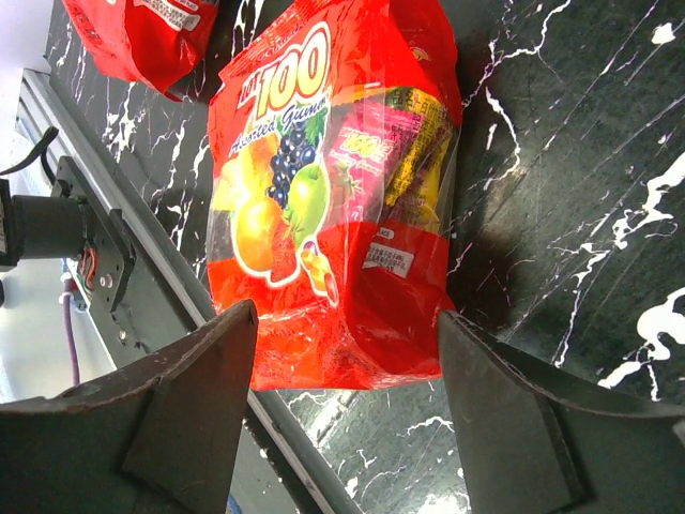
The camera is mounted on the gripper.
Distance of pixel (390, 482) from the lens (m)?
Roughly 0.222 m.
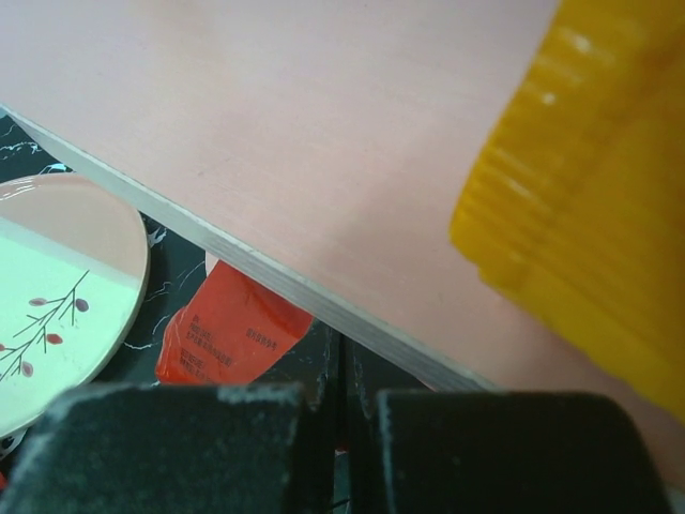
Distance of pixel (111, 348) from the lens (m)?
Roughly 0.259 m.
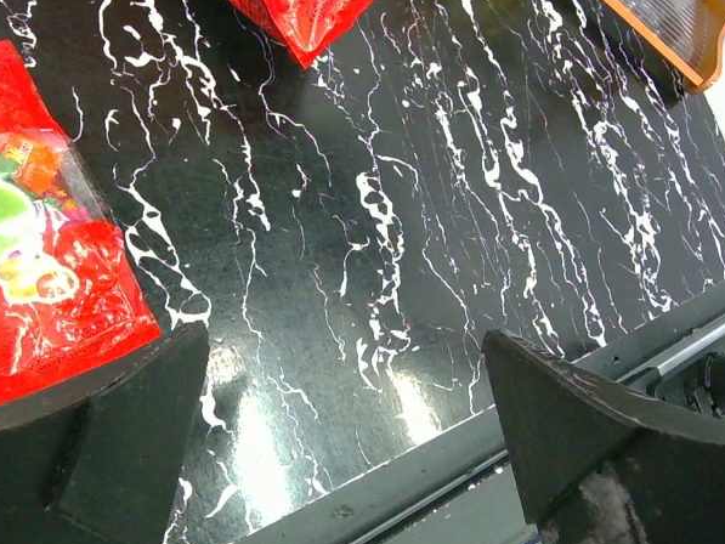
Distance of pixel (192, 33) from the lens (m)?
Roughly 0.327 m.
